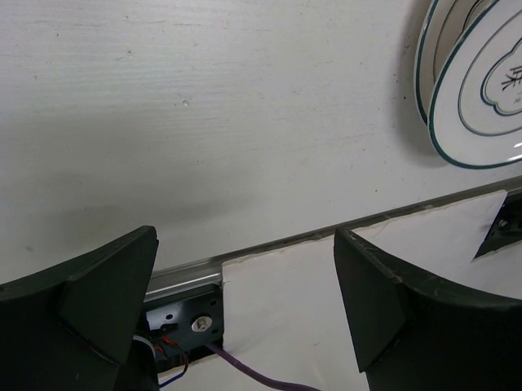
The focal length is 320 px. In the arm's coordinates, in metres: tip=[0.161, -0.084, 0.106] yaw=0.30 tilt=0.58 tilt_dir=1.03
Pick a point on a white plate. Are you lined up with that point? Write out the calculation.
White plate: at (475, 110)
Going straight down, the gripper lands at: (188, 162)
Offset right in the image ≈ 0.272 m
Offset up in the image ≈ 0.012 m
Image right, in the arm's axes = (cos(yaw), sin(yaw)) = (cos(0.30), sin(0.30)) = (0.955, 0.296)
Image up, in the arm's axes = (-sin(yaw), cos(yaw)) = (-0.296, 0.955)
Move = offset right · image right + offset up · image up = 0.272 · (0.955, 0.296) + 0.012 · (-0.296, 0.955) = (0.256, 0.092) m
Goal = tip + move = (0.161, -0.084) + (0.256, 0.092) = (0.417, 0.008) m
Distance to move = √(0.256² + 0.092²) = 0.272 m
Lined up (within 0.02 m)? 0.272 ≥ 0.02, so no
